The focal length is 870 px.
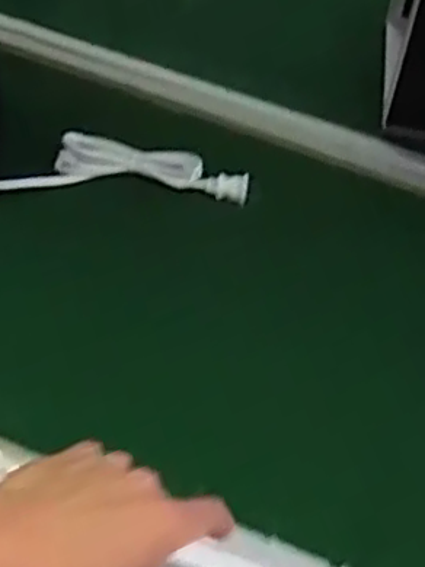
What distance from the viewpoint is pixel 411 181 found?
92.8 cm

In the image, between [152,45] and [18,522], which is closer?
[18,522]

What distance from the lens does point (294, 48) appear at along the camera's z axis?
1313 mm

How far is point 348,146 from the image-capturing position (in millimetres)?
924

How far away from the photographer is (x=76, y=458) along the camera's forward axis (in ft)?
1.717

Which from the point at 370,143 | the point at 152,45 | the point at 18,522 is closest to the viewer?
the point at 18,522

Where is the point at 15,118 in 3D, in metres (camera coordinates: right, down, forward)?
(-0.226, -0.190, 0.988)

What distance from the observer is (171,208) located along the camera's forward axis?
864 mm

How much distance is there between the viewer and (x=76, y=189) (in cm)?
87.1

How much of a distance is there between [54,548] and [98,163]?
0.476 m

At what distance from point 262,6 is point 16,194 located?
60.3 centimetres

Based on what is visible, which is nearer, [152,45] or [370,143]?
[370,143]

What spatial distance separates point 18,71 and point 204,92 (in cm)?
21.3

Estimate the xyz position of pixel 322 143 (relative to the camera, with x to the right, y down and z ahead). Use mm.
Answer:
(119, -152, 927)

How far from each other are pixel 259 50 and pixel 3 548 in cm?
100.5

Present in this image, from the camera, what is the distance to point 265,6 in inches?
50.52

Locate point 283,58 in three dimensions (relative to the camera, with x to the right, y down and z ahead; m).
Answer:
(0.110, -0.351, 1.322)

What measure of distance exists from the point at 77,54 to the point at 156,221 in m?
0.229

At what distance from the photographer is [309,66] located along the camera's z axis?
1.316 m

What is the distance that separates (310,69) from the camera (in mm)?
1316

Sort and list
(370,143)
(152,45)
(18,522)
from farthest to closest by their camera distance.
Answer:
(152,45), (370,143), (18,522)
